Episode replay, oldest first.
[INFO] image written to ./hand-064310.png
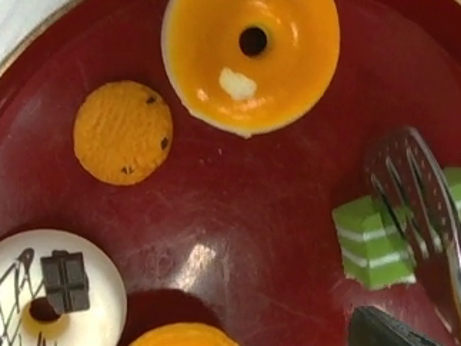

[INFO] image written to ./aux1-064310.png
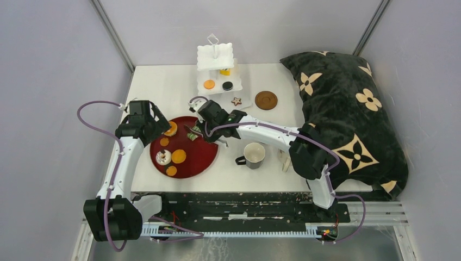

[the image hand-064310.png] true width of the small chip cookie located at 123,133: 4.1 centimeters
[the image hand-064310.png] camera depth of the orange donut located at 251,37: 23.6 centimeters
